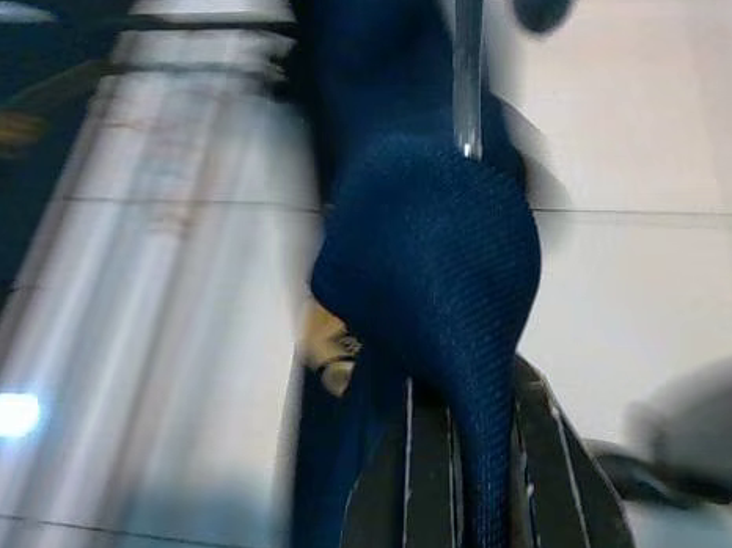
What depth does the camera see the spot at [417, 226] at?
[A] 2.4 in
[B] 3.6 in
B
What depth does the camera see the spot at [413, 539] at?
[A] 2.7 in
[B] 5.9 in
A
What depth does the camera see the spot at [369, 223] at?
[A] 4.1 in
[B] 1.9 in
A
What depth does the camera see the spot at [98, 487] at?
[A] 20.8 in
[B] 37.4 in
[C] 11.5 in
B
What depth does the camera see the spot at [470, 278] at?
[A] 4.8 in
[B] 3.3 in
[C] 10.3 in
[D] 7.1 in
B
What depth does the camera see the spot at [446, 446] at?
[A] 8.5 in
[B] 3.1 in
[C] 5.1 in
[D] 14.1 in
B
